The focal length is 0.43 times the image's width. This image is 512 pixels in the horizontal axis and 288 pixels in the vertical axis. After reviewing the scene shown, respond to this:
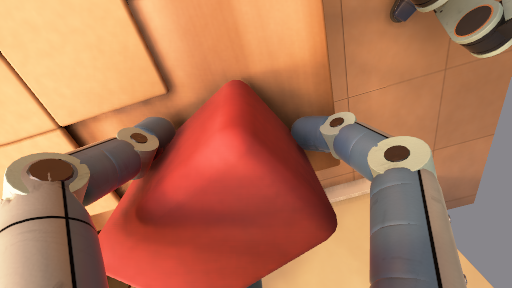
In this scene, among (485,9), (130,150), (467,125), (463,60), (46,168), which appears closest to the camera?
(46,168)

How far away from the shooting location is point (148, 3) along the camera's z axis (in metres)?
0.101

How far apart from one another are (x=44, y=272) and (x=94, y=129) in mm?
102

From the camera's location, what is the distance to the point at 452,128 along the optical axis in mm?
1115

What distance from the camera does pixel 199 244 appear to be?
0.078 meters

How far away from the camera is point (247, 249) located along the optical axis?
0.264 ft

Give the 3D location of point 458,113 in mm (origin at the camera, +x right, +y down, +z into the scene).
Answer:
(951, -143, 1075)

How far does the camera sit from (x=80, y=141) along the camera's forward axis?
13.1 cm

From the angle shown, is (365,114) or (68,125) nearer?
(68,125)

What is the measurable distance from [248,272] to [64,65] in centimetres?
12.2

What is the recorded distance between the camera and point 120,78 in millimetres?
111

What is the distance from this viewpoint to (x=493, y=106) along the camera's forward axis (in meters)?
1.072

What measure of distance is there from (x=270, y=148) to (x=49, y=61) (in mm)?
111

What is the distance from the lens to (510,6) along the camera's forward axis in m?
0.475

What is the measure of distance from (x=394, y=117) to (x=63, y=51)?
120.2 cm

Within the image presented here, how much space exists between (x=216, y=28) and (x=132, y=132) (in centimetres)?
6.1

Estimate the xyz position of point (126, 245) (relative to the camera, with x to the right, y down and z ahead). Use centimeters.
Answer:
(-4.3, 3.4, 7.6)

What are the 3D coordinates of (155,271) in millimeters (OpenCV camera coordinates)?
(-36, 46, 83)

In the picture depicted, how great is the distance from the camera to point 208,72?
0.118m

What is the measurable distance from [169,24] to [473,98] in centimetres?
140.1

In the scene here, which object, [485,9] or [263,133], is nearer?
[263,133]

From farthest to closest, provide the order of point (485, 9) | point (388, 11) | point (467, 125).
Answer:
point (467, 125) > point (388, 11) > point (485, 9)
